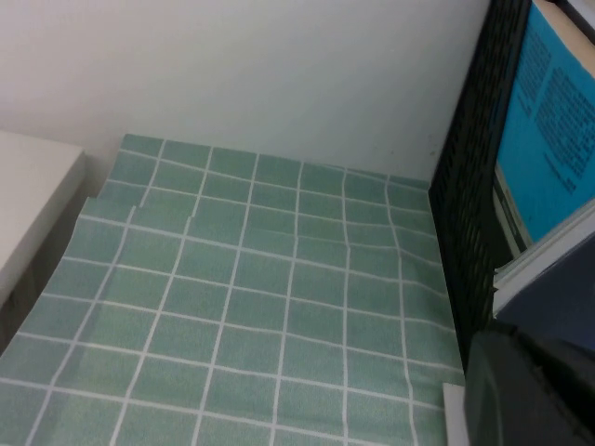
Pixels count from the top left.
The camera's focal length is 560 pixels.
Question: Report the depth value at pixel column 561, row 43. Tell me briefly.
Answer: That's 371 mm.

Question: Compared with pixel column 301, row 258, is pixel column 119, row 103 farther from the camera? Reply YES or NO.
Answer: YES

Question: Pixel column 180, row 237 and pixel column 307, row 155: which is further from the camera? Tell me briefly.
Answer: pixel column 307, row 155

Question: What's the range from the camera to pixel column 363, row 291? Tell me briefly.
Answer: About 527 mm from the camera.

